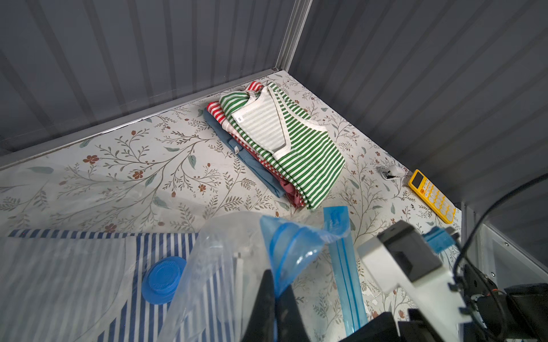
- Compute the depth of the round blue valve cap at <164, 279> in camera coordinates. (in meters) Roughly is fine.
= 0.24
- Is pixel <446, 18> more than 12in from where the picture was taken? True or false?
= true
